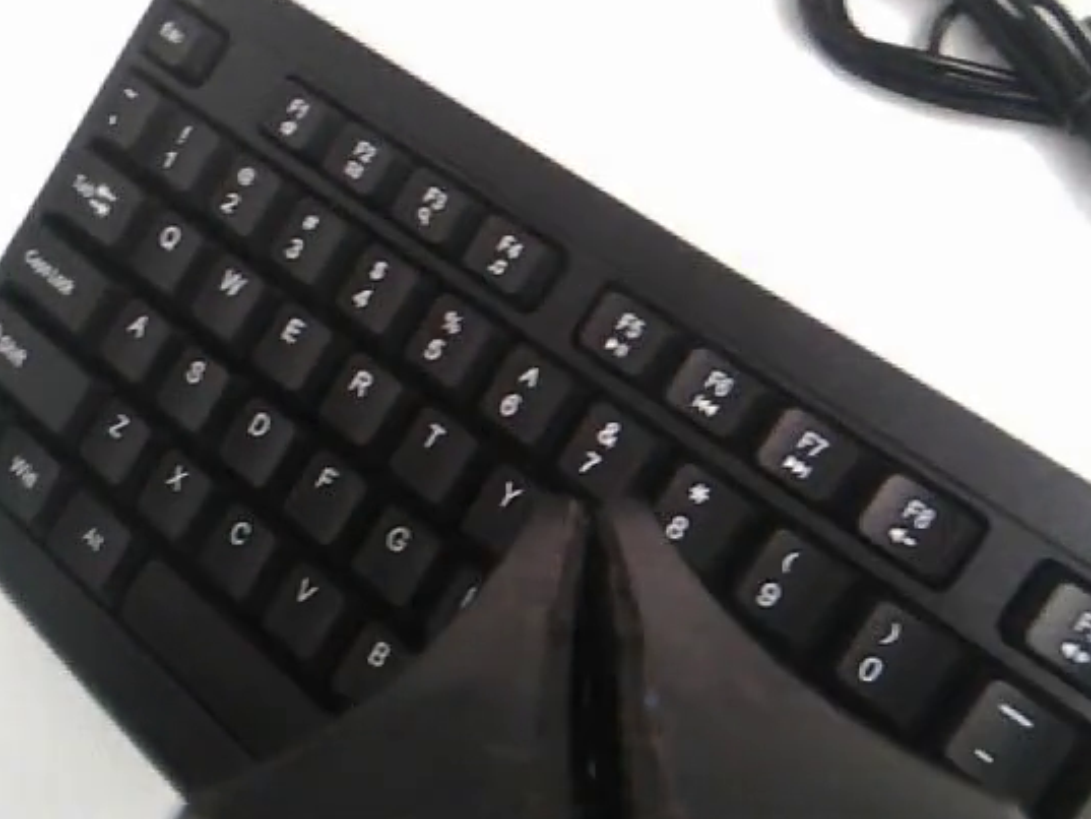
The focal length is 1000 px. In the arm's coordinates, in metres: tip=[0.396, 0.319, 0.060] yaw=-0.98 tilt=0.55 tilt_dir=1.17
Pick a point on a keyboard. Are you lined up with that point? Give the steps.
Keyboard: at (301, 326)
Spot straight below the gripper: (680, 569)
Gap right in the picture: about -0.078 m
Gap up in the picture: about 0.044 m
Picture right, in the arm's axes = (cos(yaw), sin(yaw)) = (cos(-0.98), sin(-0.98)) = (0.557, -0.830)
Picture up, in the arm's axes = (-sin(yaw), cos(yaw)) = (0.830, 0.557)
Move = gap right * picture right + gap up * picture up = -0.078 * (0.557, -0.830) + 0.044 * (0.830, 0.557) = (-0.007, 0.089) m
New position = tip + move = (0.396, 0.319) + (-0.007, 0.089) = (0.389, 0.408) m
Distance to move = sqrt((-0.007)^2 + 0.089^2) = 0.089 m
Lined up (within 0.02 m)? 0.089 >= 0.02, so no
